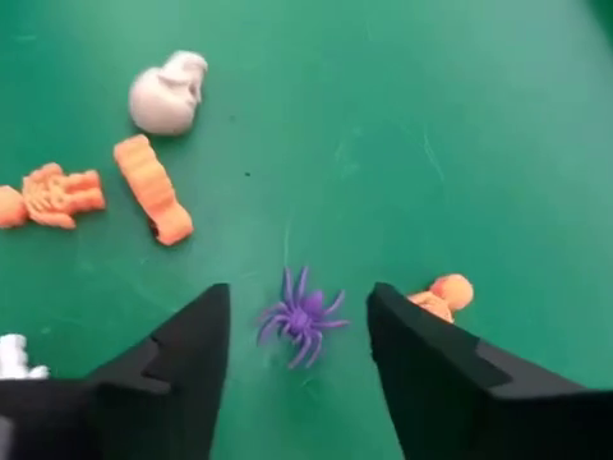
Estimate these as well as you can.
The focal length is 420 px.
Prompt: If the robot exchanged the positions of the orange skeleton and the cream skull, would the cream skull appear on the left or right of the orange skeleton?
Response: Left.

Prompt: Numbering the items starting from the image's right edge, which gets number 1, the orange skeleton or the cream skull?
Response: The cream skull.

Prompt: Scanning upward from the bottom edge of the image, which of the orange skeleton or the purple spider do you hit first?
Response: The purple spider.

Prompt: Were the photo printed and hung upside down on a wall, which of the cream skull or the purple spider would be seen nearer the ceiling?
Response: The purple spider.

